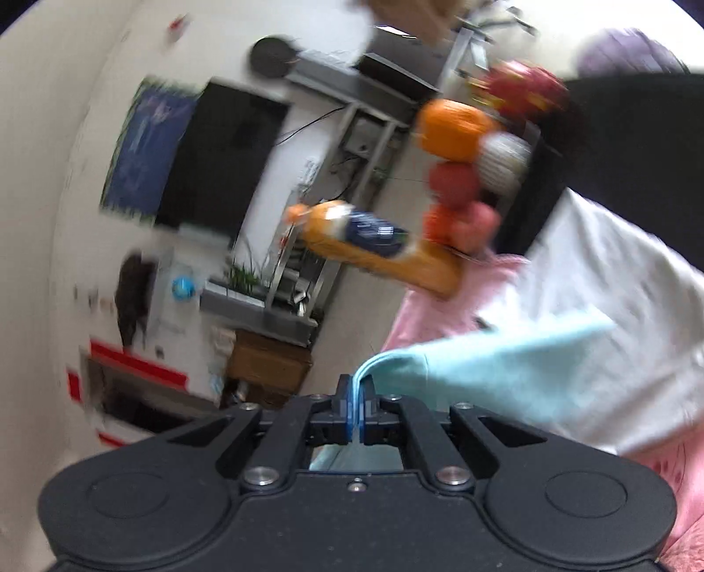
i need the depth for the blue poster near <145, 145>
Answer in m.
The depth is 1.89 m.
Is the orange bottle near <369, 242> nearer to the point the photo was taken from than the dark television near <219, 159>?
Yep.
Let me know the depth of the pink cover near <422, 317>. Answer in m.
It's about 0.60 m away.
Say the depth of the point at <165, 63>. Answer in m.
The depth is 1.65 m.
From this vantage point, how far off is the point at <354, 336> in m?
It's about 1.89 m away.
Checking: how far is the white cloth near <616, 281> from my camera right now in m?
I'd say 0.22 m.
